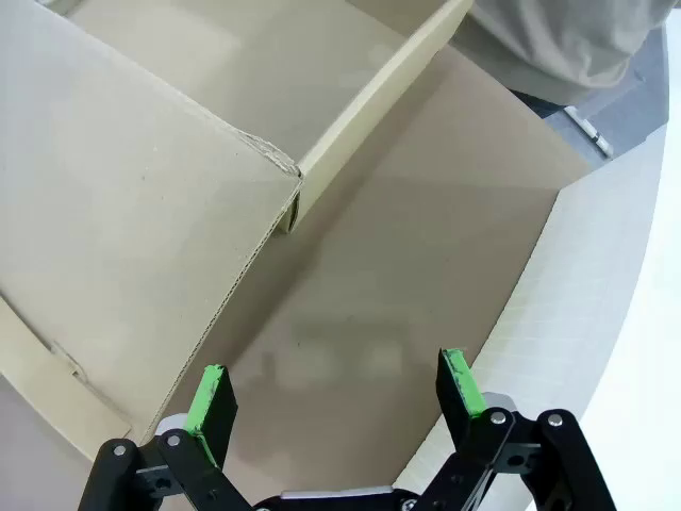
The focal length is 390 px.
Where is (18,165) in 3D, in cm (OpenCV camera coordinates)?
(-19.2, -5.8, 16.6)

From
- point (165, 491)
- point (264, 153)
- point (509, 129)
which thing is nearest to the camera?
point (165, 491)

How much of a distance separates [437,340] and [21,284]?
0.302m

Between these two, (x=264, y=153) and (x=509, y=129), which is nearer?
(x=264, y=153)

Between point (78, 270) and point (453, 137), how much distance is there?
28.5 cm

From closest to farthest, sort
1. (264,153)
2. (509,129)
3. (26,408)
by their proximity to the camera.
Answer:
(264,153) < (26,408) < (509,129)

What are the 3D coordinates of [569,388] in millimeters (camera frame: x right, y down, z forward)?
(109, 59, 155)

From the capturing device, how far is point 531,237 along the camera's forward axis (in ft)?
0.964

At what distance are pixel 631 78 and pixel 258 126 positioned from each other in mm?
1481

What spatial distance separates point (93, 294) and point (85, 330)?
0.110ft

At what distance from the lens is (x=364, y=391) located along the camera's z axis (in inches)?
10.12

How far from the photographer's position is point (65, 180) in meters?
0.161

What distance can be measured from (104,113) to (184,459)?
0.491ft

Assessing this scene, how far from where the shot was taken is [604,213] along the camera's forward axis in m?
0.211

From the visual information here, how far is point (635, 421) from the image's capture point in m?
0.247

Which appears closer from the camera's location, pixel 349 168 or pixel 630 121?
pixel 349 168

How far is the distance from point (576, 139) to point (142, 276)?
5.486 ft

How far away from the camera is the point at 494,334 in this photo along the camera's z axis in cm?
27.1

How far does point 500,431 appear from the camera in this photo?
8.8 centimetres

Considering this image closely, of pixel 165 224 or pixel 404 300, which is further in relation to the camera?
pixel 404 300

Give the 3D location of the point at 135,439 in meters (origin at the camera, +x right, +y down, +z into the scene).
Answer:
(-0.144, 0.123, 0.224)

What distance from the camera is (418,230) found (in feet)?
0.912

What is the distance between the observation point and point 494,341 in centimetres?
26.3
